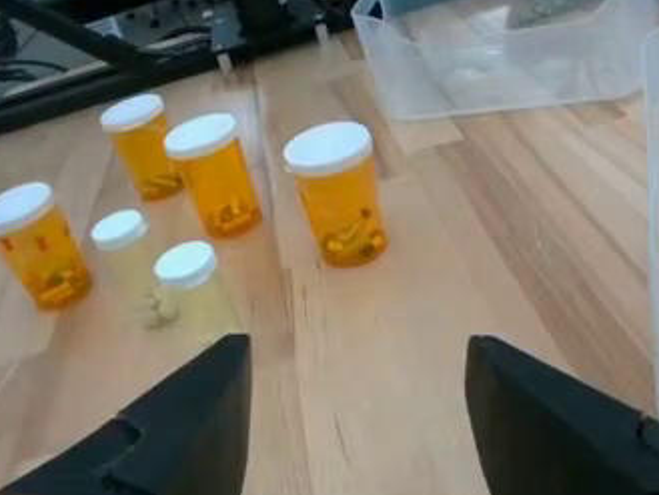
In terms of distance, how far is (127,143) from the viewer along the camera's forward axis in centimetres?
45.3

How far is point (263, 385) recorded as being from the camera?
30.2 cm

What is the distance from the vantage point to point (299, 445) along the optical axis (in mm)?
269

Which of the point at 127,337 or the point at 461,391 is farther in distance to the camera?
the point at 127,337

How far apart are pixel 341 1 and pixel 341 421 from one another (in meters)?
0.555

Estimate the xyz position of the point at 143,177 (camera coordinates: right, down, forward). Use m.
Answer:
(-0.137, -0.051, 0.473)

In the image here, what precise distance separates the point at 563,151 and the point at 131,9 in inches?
34.23

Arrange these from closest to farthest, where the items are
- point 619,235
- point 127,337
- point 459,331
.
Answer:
1. point 459,331
2. point 619,235
3. point 127,337

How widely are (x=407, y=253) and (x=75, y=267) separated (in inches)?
7.94

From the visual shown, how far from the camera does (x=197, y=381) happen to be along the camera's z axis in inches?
3.31

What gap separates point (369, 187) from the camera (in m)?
0.338

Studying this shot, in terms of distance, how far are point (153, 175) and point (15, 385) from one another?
0.607 feet

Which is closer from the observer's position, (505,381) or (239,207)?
(505,381)

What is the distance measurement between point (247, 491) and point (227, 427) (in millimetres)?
188

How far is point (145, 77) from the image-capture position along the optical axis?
0.701 metres

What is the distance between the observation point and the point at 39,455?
0.296 meters

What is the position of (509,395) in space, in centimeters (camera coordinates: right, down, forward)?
(2.4, 2.0, 8.9)

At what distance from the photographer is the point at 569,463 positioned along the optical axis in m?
0.075

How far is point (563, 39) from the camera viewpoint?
42.0cm

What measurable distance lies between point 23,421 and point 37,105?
482 millimetres

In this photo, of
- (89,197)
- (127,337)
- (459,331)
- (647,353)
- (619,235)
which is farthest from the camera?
(89,197)

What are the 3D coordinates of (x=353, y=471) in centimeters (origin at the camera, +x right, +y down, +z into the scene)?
(0.9, 8.8, 25.3)
